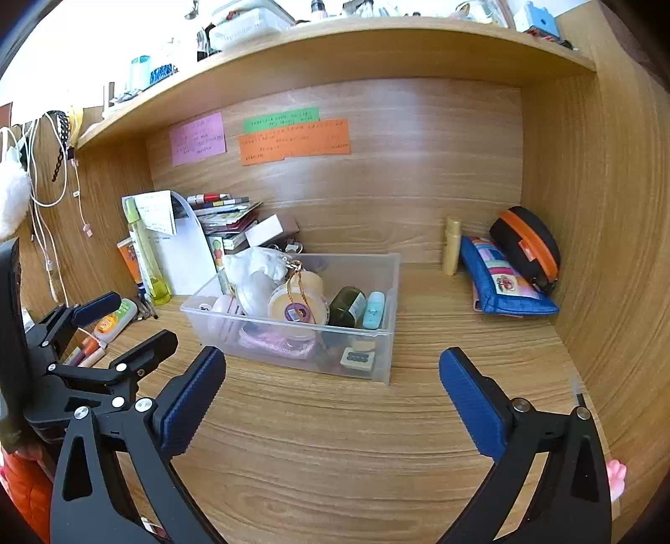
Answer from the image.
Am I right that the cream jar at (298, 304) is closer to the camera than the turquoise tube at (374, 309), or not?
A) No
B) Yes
B) Yes
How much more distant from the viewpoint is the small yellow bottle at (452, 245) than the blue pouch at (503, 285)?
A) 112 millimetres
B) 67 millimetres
A) 112 millimetres
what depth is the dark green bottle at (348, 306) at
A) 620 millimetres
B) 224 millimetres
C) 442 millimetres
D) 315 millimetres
D) 315 millimetres
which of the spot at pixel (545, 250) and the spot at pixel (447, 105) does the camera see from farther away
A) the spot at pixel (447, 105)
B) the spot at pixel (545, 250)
A) the spot at pixel (447, 105)
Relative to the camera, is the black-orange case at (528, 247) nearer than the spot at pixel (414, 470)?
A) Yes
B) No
B) No
